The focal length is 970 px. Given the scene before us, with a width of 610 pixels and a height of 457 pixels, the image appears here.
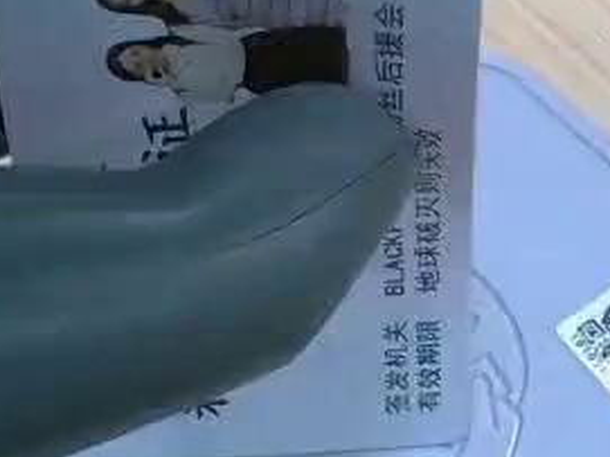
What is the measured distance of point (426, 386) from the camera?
0.16 metres

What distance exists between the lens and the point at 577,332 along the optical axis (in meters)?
0.17

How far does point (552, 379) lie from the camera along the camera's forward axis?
6.70 inches

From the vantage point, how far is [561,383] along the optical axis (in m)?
0.17

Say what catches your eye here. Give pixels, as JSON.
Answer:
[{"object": "card", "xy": [271, 28]}]

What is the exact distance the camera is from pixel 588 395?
16.8 cm
